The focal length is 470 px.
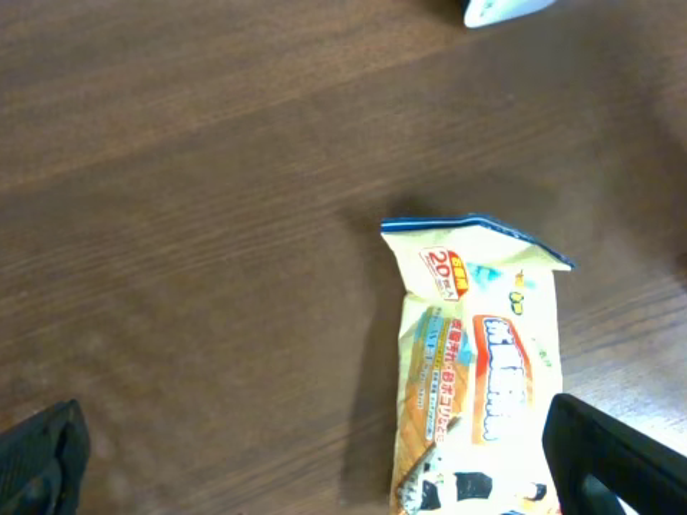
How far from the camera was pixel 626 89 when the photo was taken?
0.397 m

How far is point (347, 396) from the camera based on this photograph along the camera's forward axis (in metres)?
0.342

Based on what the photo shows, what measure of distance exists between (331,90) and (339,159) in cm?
5.6

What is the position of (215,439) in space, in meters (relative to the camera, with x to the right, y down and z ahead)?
(-0.092, 0.131, 0.327)

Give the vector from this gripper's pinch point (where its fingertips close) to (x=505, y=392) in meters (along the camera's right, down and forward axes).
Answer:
(0.108, 0.051, 0.202)

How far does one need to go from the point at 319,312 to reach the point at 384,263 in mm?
61

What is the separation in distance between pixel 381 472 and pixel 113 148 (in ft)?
1.025

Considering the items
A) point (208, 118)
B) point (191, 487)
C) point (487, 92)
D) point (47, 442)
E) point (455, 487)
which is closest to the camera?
point (47, 442)

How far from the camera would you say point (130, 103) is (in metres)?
0.346

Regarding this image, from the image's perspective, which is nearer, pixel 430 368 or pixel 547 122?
pixel 430 368

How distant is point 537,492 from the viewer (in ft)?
1.015

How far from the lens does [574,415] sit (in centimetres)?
8.5

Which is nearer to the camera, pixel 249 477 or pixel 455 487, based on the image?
pixel 455 487

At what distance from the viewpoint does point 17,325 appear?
32.0 centimetres

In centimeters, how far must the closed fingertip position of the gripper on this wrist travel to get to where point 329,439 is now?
26.1

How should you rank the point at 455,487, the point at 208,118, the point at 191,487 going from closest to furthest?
1. the point at 455,487
2. the point at 191,487
3. the point at 208,118

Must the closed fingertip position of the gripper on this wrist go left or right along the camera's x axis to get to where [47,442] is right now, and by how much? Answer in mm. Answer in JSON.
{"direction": "left", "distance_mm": 48}

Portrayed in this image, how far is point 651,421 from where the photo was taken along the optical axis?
367 millimetres

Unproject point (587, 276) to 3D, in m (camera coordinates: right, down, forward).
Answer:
(0.192, 0.015, 0.375)

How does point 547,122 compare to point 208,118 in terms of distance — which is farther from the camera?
point 547,122

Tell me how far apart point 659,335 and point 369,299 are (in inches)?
9.13

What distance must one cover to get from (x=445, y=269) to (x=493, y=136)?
0.416ft

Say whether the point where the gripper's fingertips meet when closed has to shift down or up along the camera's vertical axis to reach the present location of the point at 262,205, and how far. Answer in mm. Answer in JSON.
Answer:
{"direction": "up", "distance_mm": 74}

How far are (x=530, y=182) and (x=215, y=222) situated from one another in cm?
24.9

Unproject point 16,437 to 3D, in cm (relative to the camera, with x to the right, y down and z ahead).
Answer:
(-5.5, 3.0, 7.4)

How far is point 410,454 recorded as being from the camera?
12.24 inches

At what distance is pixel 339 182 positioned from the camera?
35.9 centimetres
